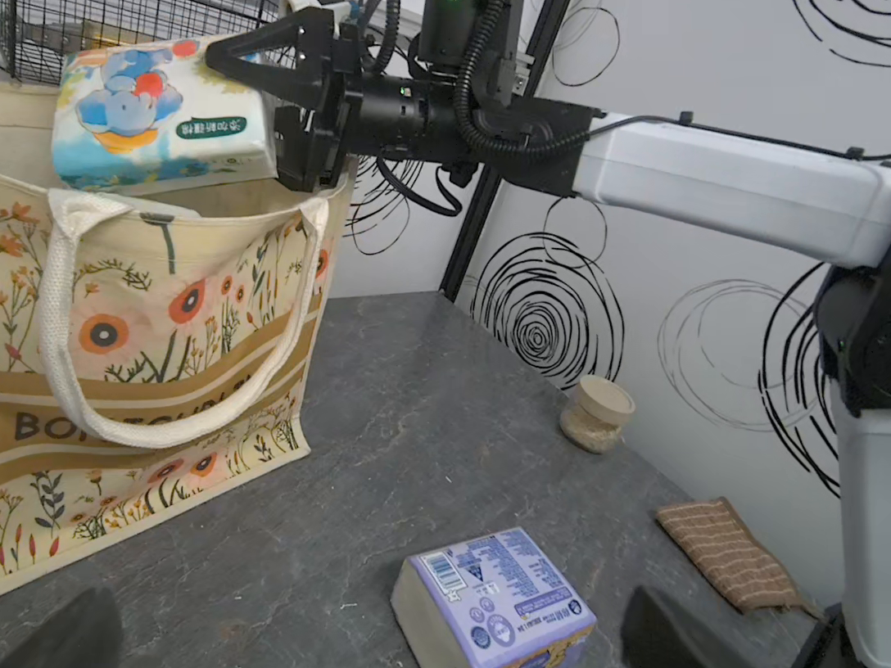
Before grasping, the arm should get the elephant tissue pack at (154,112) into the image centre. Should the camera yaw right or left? left
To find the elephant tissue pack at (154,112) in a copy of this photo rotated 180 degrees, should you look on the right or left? right
